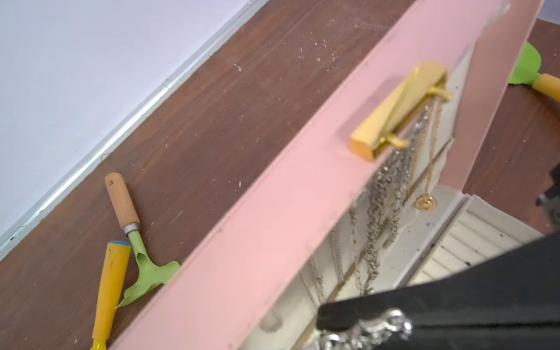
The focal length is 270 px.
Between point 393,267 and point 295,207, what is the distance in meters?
0.180

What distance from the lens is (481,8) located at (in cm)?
9.9

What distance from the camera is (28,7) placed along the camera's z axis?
0.938 ft

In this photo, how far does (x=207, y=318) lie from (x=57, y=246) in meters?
0.402

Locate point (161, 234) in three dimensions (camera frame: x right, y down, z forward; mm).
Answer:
(-153, 73, 332)

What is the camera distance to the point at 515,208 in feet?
1.005

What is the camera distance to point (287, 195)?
0.238 ft

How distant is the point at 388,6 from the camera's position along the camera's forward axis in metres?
0.463

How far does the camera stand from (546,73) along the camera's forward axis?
386mm

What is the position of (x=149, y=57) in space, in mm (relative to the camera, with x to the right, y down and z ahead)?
(-201, -166, 412)

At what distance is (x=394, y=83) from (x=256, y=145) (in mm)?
292

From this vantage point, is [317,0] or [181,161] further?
[317,0]

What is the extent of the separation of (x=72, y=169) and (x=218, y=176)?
23.8 centimetres

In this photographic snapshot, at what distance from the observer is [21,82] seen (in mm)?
309

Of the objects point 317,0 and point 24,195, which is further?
point 317,0

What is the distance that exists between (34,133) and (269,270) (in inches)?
17.05

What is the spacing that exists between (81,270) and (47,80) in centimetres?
22.9

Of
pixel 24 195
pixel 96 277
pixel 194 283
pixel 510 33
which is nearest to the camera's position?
pixel 194 283

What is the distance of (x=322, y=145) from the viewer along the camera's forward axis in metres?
0.079

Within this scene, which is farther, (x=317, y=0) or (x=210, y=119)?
(x=317, y=0)

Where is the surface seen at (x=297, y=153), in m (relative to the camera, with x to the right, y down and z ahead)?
(0.005, -0.005, 0.077)

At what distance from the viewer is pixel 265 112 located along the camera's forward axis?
39.6cm

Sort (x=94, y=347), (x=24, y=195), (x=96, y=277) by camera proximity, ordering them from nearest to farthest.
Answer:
1. (x=94, y=347)
2. (x=96, y=277)
3. (x=24, y=195)
